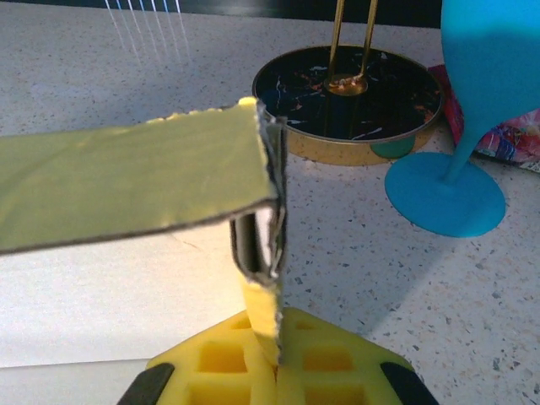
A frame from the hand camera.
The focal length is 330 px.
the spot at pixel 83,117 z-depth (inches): 11.4
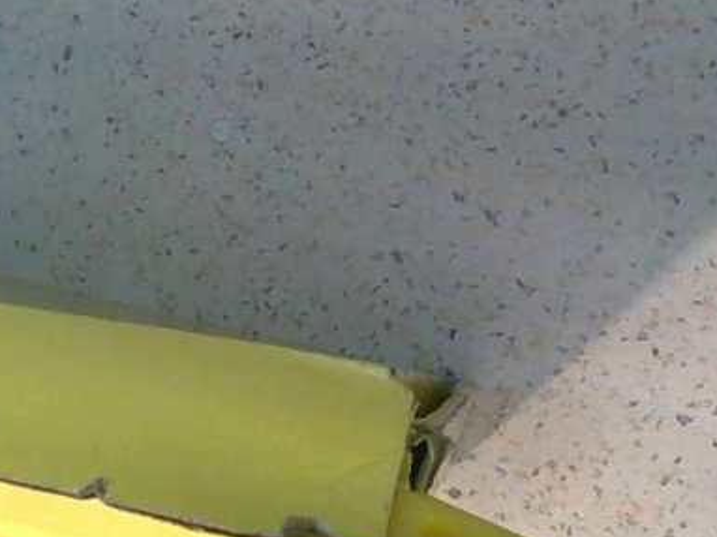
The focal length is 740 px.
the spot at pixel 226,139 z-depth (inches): 9.6
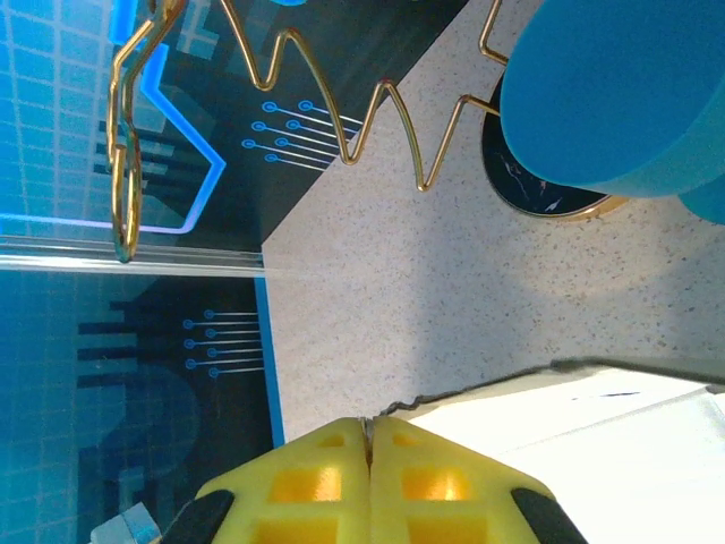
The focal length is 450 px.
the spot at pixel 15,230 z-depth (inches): 26.4
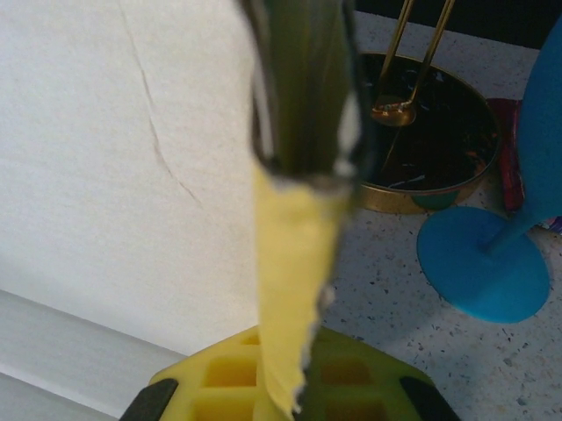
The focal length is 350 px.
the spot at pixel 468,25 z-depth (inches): 13.8
